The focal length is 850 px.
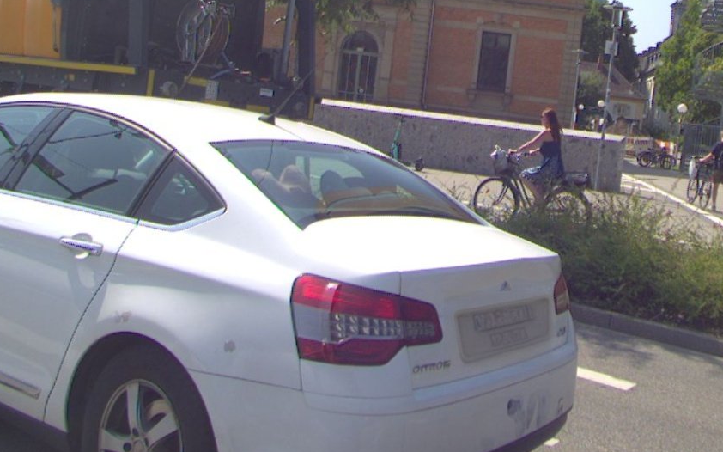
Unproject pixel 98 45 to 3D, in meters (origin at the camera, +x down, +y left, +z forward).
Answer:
(-1.66, 2.49, 8.25)

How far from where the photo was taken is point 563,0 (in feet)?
122

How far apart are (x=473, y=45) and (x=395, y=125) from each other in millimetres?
18443

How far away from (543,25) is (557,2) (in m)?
1.18

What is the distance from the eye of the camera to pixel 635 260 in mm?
7528

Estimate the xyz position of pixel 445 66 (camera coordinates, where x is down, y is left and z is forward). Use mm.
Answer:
(-7104, -3881, 38666)

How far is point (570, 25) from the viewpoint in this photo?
122ft

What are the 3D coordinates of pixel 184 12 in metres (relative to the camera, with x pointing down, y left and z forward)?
(-1.96, 1.68, 8.15)

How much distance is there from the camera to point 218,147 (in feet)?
10.5

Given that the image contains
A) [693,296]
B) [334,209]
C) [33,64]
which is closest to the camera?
[334,209]

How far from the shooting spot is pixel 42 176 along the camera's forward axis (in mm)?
3668

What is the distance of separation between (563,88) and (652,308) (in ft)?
103

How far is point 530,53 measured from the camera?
37869 millimetres

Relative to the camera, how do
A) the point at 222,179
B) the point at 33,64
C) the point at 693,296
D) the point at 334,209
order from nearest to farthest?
the point at 222,179 < the point at 334,209 < the point at 693,296 < the point at 33,64

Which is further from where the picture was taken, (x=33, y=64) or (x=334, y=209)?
(x=33, y=64)

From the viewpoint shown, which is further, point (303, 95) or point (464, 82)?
point (464, 82)

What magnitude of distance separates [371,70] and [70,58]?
122 feet

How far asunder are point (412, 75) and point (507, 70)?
4450mm

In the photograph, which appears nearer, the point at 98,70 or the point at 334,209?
the point at 334,209

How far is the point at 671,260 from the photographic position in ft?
26.3

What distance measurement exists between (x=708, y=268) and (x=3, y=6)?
7.26 m

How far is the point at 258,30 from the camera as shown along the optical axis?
376 inches

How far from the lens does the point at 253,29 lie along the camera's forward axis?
9.59 m
